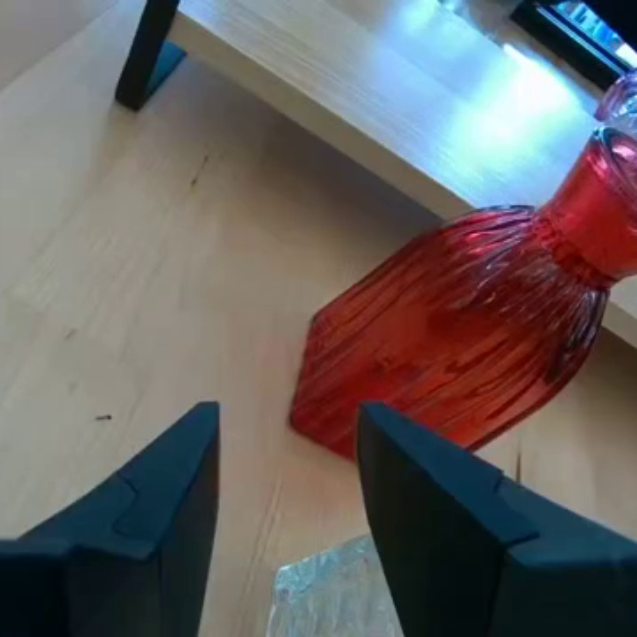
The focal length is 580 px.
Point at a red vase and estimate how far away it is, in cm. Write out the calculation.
Location: (453, 338)
Edges: (434, 232), (555, 392)
Apparent span = √((555 − 434)² + (392 − 232)²) = 201 px
Actual span ≈ 5.4 cm
Distance from the camera = focal length × actual span / apparent span = 580 × 5.4 / 201 = 15.6 cm
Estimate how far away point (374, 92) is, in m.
0.235
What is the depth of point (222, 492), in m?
0.160
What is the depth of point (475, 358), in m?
0.152
